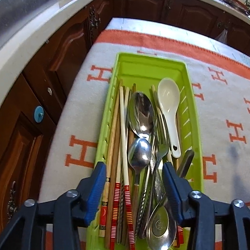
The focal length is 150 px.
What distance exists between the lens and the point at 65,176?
0.580 ft

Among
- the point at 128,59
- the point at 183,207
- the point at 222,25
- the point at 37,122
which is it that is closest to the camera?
the point at 183,207

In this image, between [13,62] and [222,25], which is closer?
[13,62]

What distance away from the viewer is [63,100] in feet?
1.362

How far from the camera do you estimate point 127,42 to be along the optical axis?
318mm

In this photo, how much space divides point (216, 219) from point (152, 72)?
0.242m

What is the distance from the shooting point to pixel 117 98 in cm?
22.8

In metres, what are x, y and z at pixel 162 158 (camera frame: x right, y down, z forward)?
(0.048, 0.043, 0.183)

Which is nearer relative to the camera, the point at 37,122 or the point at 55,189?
the point at 55,189

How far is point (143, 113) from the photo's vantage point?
199mm

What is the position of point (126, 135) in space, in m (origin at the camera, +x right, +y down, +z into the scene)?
(0.002, 0.014, 0.202)

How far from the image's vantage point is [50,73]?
317 millimetres

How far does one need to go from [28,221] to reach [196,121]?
0.635 feet

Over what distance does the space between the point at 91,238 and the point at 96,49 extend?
0.339 metres

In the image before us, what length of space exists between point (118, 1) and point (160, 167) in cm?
96.1

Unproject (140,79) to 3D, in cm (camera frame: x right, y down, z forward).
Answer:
(2.7, -8.1, 25.6)

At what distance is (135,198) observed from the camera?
0.162 metres

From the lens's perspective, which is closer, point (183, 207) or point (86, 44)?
point (183, 207)

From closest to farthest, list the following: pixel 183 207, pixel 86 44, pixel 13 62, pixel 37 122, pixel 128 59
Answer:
pixel 183 207 < pixel 13 62 < pixel 128 59 < pixel 37 122 < pixel 86 44

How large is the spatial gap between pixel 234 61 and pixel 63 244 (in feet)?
1.739

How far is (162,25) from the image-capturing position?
39.7 cm

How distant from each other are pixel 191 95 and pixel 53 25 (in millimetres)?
295

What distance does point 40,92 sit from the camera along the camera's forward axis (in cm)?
29.0
